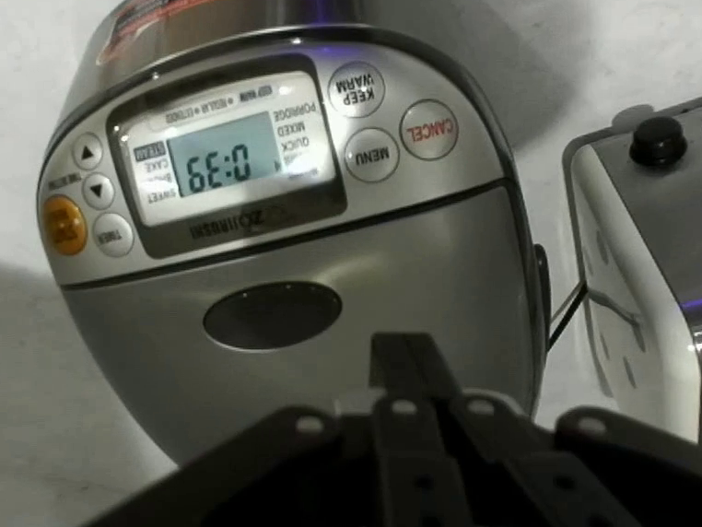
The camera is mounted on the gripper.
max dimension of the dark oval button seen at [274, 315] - 6.0 centimeters
